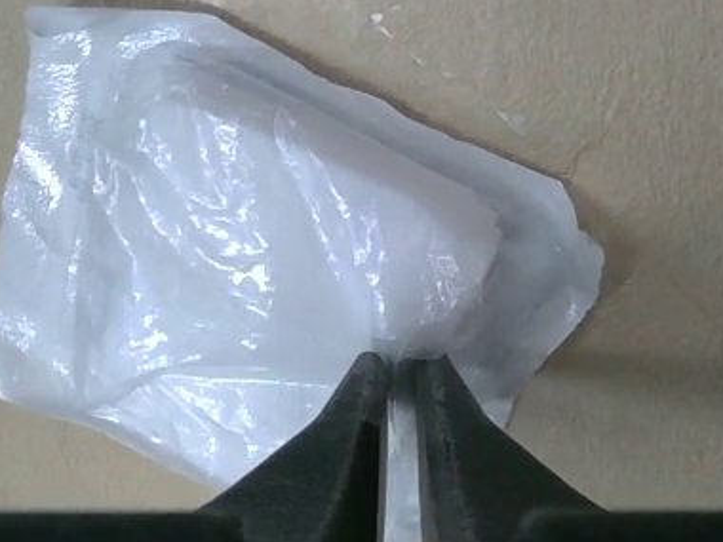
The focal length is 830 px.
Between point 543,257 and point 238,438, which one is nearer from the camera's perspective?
point 543,257

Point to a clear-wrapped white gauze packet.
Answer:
[236,271]

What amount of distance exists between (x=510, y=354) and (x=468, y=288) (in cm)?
1.7

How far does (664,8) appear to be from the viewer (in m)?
0.12

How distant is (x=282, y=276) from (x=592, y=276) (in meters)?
0.06

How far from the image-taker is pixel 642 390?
14.7cm

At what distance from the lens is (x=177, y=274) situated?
0.16 metres

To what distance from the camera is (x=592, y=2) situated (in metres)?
0.12

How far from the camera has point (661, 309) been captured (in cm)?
13.9

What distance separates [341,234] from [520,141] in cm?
3.5

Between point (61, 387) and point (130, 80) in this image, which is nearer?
point (130, 80)

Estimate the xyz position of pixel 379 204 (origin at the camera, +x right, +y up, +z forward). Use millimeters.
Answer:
(3, 11, 141)

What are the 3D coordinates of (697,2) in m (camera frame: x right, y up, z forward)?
(0.050, 0.040, 0.119)

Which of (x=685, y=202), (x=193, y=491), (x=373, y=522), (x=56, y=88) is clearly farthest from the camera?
(x=193, y=491)

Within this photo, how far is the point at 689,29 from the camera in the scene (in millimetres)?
121

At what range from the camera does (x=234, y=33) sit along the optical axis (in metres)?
0.14

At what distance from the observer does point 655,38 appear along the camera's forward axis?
0.404 feet

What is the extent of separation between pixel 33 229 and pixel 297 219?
57mm
